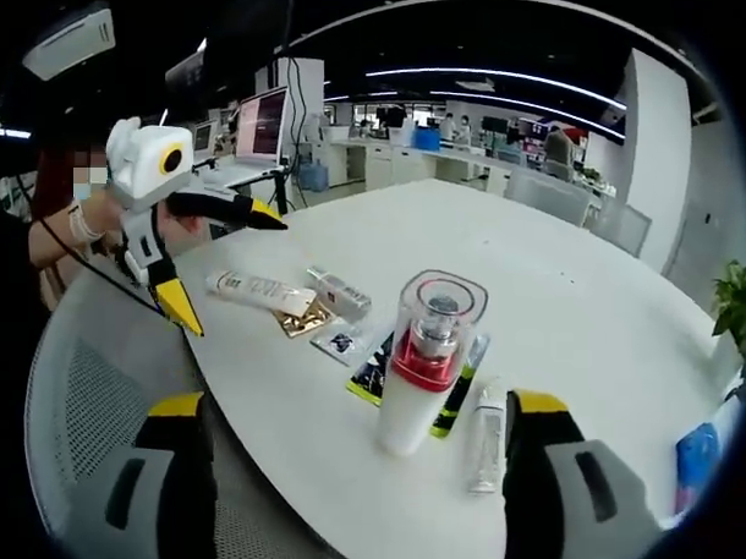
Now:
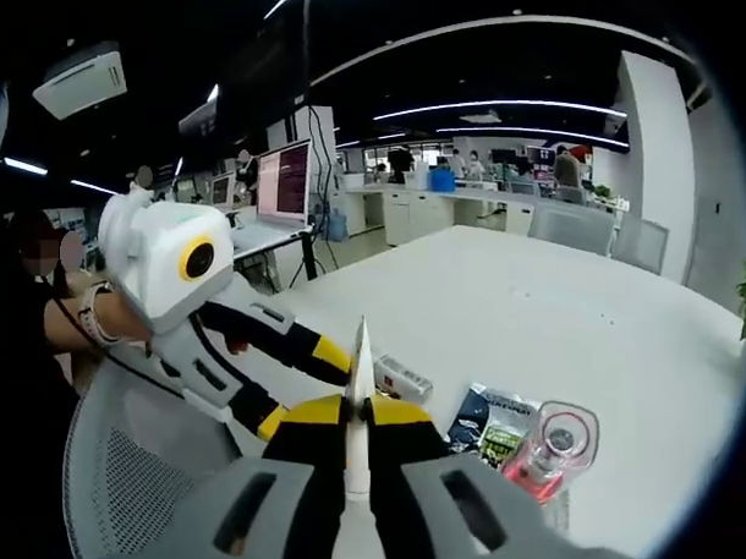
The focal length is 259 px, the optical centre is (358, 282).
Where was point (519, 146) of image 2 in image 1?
[513, 117]
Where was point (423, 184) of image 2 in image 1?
[408, 141]
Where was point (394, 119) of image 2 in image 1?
[387, 77]
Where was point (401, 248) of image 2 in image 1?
[372, 193]
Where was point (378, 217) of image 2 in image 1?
[360, 170]
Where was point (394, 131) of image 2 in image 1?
[386, 89]
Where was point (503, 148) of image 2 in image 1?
[495, 117]
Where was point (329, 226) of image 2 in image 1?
[309, 175]
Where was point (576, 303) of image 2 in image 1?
[537, 258]
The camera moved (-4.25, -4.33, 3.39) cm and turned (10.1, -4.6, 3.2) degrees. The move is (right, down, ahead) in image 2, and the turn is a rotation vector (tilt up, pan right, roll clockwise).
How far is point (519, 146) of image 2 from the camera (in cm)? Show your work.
Same point in image 1: (513, 117)
Lens distortion: too large to triangulate
Estimated depth ≈ 420.5 cm
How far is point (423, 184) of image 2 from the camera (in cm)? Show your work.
Same point in image 1: (408, 141)
Lens distortion: too large to triangulate
Estimated depth ≈ 280.5 cm
